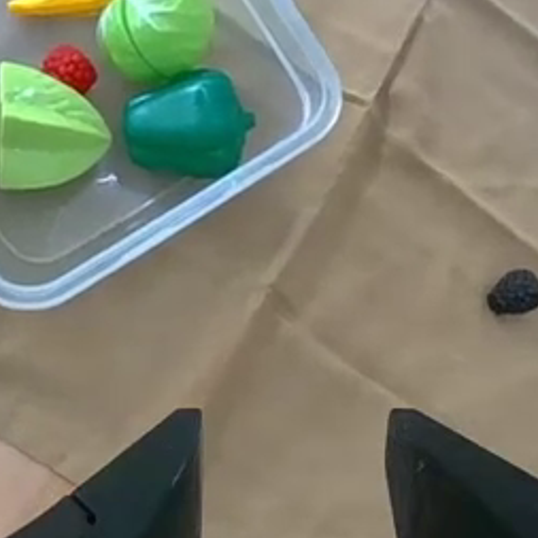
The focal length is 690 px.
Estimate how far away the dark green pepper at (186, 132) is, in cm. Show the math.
True span ≈ 5.4 cm
Edges: (130, 156), (242, 109)
Apparent span = √((242 − 130)² + (156 − 109)²) = 121 px
Depth = focal length × true span / apparent span = 690 × 5.4 / 121 = 30.8 cm
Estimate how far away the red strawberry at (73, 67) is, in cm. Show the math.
True span ≈ 2.2 cm
Edges: (50, 54), (94, 79)
Apparent span = √((94 − 50)² + (79 − 54)²) = 51 px
Depth = focal length × true span / apparent span = 690 × 2.2 / 51 = 29.8 cm
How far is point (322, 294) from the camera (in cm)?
34.1
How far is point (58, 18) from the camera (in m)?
0.322
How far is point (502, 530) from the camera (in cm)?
6.9
